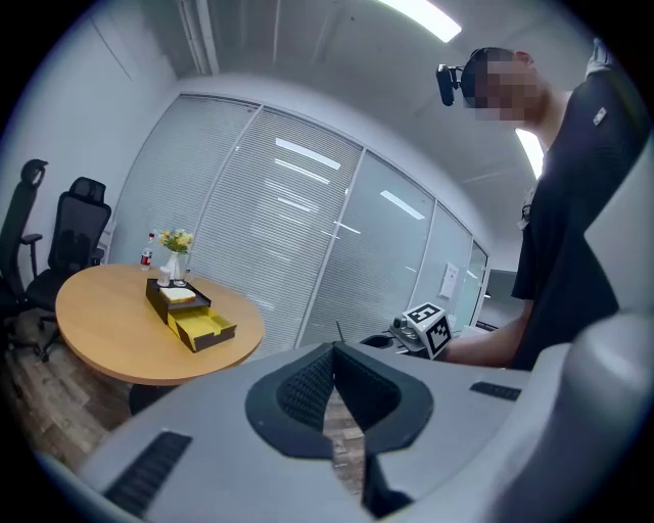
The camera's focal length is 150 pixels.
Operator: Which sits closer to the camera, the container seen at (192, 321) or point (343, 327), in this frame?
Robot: The container seen at (192, 321)
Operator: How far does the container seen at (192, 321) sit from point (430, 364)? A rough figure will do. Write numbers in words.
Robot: Seventy-four centimetres
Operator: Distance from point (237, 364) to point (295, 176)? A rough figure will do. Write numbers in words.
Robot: One hundred thirty-four centimetres
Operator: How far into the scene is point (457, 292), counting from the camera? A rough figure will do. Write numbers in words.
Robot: One hundred ninety-one centimetres
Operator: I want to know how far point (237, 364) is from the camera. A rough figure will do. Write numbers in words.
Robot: Forty-one centimetres
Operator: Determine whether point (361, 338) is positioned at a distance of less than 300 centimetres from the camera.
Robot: Yes
